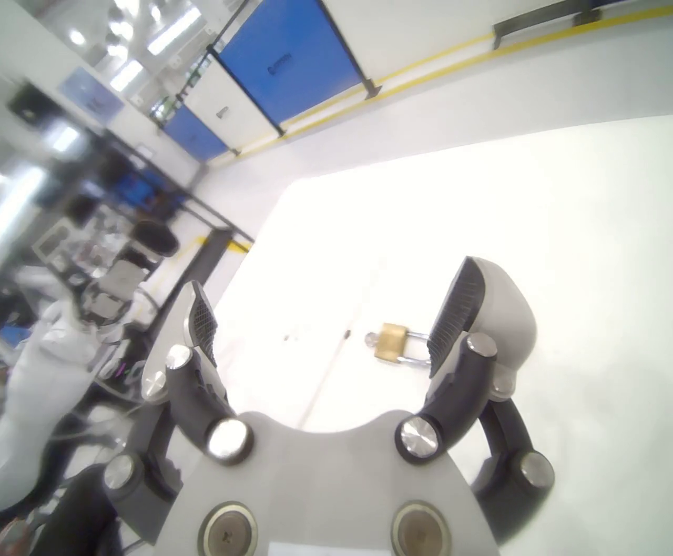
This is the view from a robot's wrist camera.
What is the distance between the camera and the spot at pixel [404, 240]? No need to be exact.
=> 38 centimeters
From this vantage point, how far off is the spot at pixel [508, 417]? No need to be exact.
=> 8 centimeters
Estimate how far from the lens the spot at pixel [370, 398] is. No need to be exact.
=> 30 centimeters
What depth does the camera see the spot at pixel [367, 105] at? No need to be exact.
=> 221 centimeters
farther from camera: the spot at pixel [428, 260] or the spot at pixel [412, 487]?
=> The spot at pixel [428, 260]
